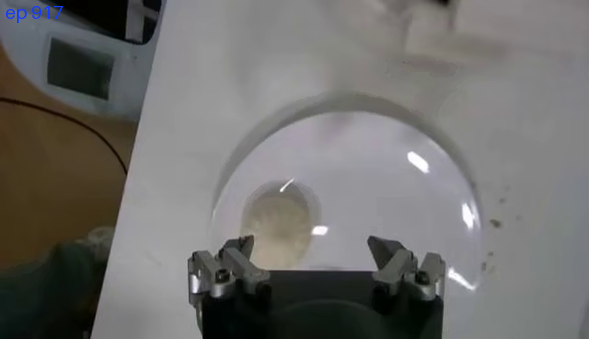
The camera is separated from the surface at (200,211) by 34.8 cm.
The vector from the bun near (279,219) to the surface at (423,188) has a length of 17.0 cm.
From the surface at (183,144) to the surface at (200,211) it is 7.9 cm.
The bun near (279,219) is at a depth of 33.9 cm.
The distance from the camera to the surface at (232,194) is 32.4 cm.
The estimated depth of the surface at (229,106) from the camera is 34.5 cm.
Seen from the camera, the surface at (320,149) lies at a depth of 33.7 cm.
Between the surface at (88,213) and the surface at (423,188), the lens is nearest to the surface at (423,188).
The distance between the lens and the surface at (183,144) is 34.3 cm.
